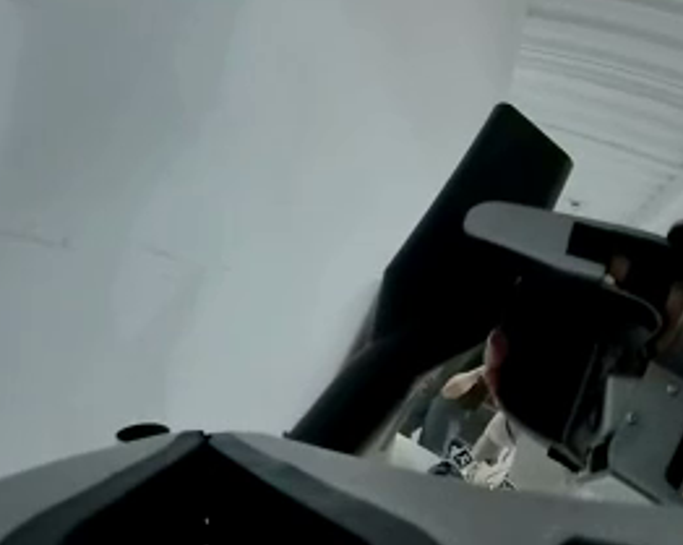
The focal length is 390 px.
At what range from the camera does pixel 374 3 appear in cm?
52.0

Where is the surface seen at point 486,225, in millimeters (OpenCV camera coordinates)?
(76, -24, 213)

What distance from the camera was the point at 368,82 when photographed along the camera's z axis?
585 millimetres

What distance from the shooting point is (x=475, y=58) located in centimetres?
114.0

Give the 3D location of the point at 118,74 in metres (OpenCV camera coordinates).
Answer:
(-0.157, -0.150, 0.237)

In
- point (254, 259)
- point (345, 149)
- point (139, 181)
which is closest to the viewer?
point (139, 181)

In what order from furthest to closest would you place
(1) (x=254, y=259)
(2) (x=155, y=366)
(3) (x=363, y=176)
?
(3) (x=363, y=176) > (1) (x=254, y=259) > (2) (x=155, y=366)

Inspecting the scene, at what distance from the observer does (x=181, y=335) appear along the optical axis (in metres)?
0.419

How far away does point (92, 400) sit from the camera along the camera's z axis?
1.089 feet

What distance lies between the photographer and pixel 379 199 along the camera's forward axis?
796 millimetres

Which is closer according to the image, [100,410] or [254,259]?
[100,410]

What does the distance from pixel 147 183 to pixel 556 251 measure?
0.294 metres

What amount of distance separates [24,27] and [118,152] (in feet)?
0.387

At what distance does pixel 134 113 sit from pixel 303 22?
0.244 metres

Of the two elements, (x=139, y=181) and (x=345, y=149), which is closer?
(x=139, y=181)

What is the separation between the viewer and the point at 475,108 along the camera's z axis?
4.354 ft

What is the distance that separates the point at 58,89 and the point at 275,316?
1.483 ft

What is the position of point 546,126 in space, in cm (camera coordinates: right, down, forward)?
(167.1, -110.6, 307.2)

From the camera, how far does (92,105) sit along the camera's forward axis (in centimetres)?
22.9

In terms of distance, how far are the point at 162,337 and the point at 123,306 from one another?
0.257 feet

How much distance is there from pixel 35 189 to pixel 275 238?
0.326 meters

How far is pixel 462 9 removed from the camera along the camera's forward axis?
0.892 m

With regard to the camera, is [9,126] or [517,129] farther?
[517,129]
